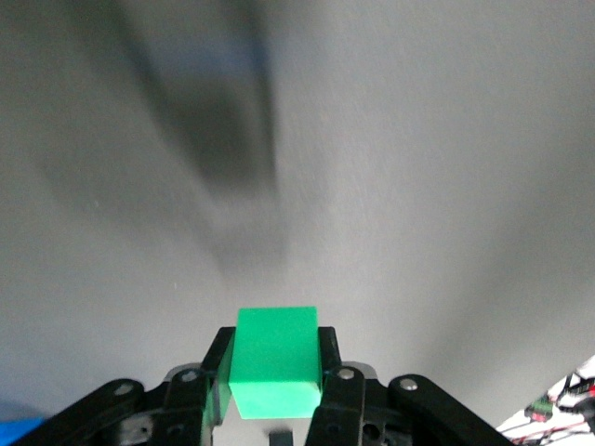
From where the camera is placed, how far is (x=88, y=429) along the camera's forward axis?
0.305ft

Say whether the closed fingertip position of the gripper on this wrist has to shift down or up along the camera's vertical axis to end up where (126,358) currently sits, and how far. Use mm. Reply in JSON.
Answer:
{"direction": "down", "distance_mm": 54}

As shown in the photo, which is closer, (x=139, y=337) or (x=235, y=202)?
(x=235, y=202)

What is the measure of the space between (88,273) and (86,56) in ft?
0.470

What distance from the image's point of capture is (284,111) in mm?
158

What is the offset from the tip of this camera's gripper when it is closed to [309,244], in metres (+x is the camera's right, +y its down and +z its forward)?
(0.016, -0.051, 0.061)

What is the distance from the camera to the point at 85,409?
0.100m

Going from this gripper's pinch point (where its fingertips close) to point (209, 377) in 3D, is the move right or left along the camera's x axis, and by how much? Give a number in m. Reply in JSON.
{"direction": "left", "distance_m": 0.021}

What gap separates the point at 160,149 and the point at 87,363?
25.1cm

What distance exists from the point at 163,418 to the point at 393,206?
158mm

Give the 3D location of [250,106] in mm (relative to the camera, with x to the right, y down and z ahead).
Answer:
(-22, -52, 156)

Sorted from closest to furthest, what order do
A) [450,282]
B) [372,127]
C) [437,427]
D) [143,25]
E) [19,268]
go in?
[437,427] < [143,25] < [372,127] < [19,268] < [450,282]

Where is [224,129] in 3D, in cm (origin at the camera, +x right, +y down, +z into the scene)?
(-3.4, -4.4, 16.3)

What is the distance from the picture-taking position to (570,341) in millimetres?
369

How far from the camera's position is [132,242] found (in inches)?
8.32

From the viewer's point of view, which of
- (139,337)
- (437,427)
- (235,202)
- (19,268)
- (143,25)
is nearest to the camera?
(437,427)

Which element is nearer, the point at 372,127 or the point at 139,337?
the point at 372,127

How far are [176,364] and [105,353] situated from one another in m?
0.061

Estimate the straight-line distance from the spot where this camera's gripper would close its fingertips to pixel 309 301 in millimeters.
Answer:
109

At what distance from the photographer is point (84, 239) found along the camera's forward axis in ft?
0.677

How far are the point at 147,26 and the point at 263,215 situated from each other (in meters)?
0.105

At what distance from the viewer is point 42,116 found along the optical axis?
15.1 cm

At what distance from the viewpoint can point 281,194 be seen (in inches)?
7.63

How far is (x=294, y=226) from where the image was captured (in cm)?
21.2

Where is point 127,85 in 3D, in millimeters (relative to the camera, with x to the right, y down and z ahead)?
(-70, -58, 145)

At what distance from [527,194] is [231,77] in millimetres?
177

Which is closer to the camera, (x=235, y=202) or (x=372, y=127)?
(x=372, y=127)
